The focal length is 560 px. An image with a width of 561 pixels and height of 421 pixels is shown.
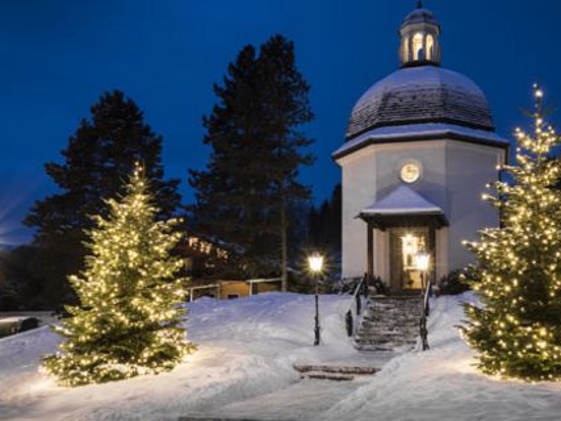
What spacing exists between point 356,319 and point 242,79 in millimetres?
21832

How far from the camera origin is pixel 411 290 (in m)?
24.1

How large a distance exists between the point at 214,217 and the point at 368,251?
45.1 ft

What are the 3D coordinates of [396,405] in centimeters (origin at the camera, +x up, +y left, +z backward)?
(-333, -197, -946)

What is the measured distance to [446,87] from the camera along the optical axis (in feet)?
86.2

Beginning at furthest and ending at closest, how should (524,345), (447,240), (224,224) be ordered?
1. (224,224)
2. (447,240)
3. (524,345)

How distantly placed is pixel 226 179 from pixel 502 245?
25996 mm

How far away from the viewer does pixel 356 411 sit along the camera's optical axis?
9.44 metres

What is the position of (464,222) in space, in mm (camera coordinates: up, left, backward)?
(-557, -8219, -24597)

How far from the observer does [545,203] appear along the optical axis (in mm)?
11128

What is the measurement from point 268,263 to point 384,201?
12360 millimetres

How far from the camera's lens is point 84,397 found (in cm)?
1213

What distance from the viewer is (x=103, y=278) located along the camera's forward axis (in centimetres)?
1428

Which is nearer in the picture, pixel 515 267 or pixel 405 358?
pixel 515 267

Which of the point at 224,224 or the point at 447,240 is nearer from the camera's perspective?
the point at 447,240

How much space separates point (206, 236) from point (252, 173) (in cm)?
657

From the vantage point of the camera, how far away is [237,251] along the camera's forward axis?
34.9 meters

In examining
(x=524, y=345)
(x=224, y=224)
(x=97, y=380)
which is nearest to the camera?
(x=524, y=345)

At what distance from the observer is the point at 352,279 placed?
24979 mm

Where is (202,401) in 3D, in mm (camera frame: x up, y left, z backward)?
(-3886, 1569, -11493)

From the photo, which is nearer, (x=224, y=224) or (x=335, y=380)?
(x=335, y=380)

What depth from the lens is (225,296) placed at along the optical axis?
1516 inches

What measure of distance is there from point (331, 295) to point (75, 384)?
12.0 m
